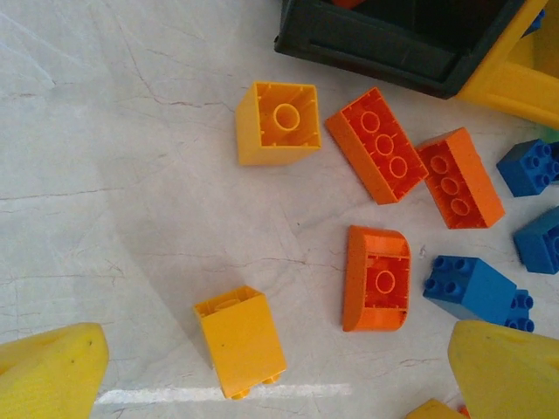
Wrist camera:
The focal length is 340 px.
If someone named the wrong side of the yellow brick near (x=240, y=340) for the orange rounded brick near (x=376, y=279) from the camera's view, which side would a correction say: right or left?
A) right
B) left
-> A) right
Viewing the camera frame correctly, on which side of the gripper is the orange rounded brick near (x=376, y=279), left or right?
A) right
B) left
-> A) right
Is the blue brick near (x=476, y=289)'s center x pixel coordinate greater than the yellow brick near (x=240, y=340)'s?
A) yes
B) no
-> A) yes
